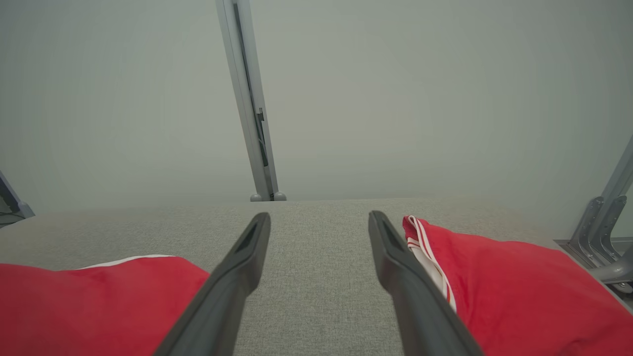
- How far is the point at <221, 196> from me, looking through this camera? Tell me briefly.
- I'd say 81.2 cm.
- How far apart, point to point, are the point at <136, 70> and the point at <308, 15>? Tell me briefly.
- Somewhere around 47.5 cm.
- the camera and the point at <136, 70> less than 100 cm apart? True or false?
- True
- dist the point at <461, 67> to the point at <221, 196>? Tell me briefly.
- It's about 76.3 cm.
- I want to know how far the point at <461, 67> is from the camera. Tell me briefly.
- I'd say 57.0 cm.
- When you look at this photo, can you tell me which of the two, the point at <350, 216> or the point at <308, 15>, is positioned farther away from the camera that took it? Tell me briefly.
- The point at <308, 15> is further away.
